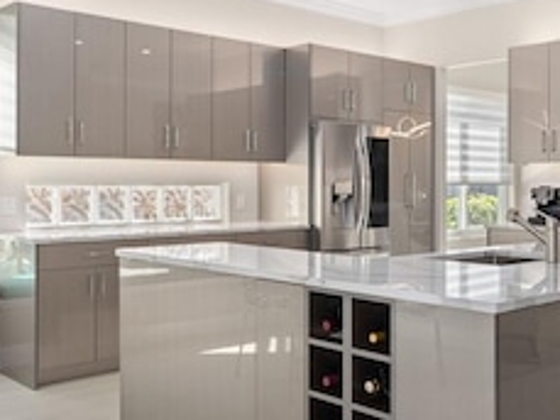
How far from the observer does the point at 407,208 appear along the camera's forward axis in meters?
6.58

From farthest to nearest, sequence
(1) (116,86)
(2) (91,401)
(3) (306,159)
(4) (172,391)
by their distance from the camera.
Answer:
(3) (306,159), (1) (116,86), (2) (91,401), (4) (172,391)

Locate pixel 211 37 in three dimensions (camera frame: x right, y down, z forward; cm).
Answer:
(-51, -128, 556)

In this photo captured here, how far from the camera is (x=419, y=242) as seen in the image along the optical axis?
6754 mm

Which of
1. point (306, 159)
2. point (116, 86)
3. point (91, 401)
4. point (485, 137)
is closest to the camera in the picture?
point (91, 401)

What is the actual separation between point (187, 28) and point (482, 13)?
2.56 metres

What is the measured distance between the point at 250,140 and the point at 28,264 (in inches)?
79.8

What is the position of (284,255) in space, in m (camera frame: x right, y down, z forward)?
(0.02, 0.19, 3.26)

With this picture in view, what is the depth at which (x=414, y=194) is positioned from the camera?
263 inches

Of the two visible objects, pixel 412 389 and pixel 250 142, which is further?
pixel 250 142

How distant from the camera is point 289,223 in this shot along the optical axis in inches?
238

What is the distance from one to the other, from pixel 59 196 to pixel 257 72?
1.81 m

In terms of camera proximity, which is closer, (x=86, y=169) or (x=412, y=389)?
(x=412, y=389)

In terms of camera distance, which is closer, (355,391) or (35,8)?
(355,391)

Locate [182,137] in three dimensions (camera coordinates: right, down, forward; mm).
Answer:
(-707, -521, 5404)

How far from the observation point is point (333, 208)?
234 inches

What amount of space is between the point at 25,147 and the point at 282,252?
209cm

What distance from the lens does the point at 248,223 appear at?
6.26 meters

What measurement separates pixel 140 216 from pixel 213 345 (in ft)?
8.92

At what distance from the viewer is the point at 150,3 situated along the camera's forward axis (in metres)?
5.60

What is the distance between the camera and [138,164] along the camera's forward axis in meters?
5.62

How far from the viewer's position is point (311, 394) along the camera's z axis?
266 centimetres

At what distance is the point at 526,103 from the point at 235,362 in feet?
12.6
